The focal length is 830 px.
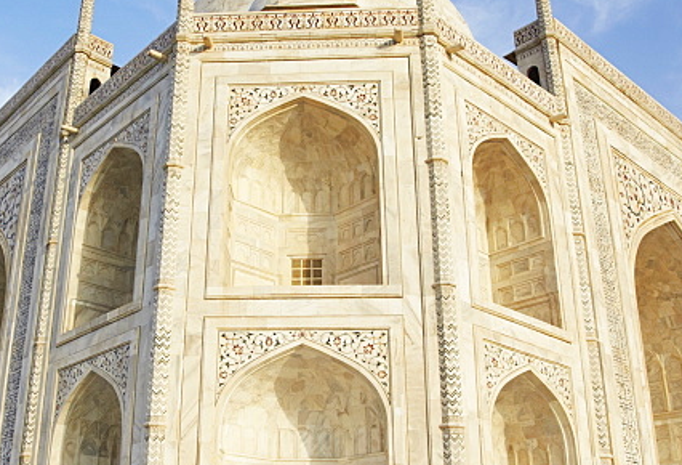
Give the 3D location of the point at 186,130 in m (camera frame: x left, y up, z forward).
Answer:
(2.72, 1.76, 14.51)

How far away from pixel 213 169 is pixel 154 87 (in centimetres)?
259

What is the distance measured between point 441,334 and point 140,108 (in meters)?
7.36

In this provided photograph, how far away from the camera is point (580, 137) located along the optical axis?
1800cm

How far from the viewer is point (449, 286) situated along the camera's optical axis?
12.9 meters

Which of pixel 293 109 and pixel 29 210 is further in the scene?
pixel 29 210

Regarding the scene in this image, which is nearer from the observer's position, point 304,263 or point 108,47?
point 304,263

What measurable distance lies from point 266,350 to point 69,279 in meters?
5.25

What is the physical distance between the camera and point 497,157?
16.6 meters

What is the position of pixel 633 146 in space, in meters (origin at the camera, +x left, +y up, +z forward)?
(-6.49, 1.88, 20.00)

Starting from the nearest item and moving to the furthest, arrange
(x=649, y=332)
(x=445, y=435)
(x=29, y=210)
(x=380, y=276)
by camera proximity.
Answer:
(x=445, y=435) < (x=380, y=276) < (x=29, y=210) < (x=649, y=332)

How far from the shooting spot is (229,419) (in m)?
12.7

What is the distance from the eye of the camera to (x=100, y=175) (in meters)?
16.4

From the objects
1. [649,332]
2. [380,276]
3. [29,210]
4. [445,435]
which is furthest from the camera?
[649,332]

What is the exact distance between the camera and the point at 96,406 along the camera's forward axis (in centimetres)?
1485

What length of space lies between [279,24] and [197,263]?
5010 mm

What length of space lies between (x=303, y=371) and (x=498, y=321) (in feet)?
10.8

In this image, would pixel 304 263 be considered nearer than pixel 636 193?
Yes

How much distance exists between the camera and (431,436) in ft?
39.6

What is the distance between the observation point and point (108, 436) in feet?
50.2

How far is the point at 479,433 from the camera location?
12541 millimetres

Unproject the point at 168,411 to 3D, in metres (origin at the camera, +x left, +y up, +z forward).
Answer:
(2.60, -2.68, 12.19)

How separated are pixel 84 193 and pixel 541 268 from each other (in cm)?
904
